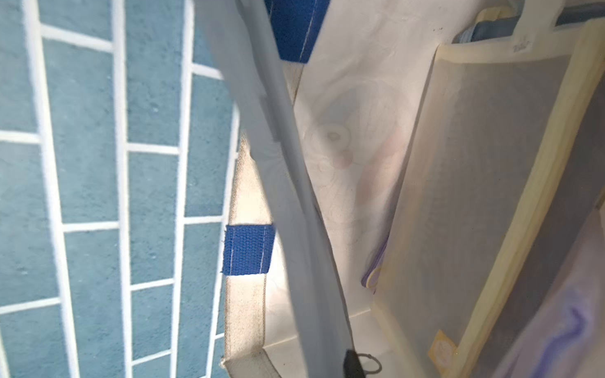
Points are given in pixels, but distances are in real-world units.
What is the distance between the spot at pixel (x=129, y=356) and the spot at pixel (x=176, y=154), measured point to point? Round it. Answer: 20 centimetres
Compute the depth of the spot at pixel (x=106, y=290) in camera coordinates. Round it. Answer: 25 centimetres
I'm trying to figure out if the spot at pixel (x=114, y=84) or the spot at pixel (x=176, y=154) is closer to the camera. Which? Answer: the spot at pixel (x=114, y=84)
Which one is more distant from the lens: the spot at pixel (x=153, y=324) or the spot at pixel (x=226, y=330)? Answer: the spot at pixel (x=153, y=324)
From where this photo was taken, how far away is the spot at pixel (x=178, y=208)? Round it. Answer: 26 centimetres
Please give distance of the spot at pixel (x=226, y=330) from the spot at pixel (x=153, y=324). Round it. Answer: 12 centimetres
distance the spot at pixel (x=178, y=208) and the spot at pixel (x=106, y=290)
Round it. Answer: 9 centimetres
